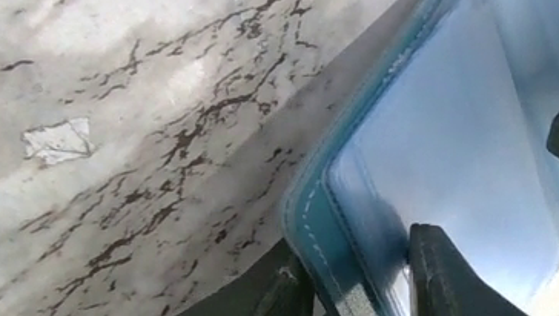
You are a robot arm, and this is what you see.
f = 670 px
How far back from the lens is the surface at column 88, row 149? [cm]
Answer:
Depth: 13.2 cm.
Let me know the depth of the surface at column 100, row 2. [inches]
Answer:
Estimated at 5.0 in.
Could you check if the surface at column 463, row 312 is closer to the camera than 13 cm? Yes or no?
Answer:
yes
